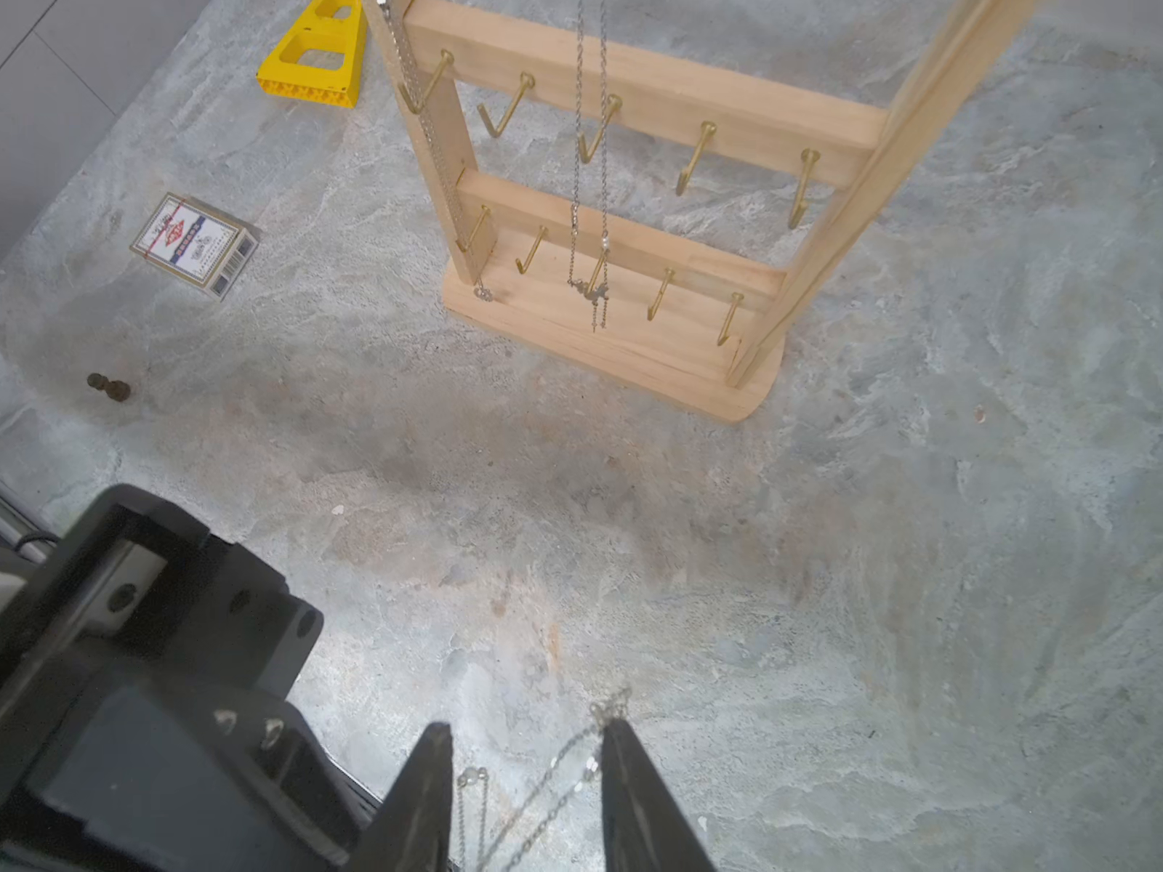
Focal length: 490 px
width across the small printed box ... 6.2 cm
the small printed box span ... 9.4 cm
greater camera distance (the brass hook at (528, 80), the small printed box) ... the small printed box
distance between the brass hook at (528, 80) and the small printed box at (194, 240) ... 35.5 cm
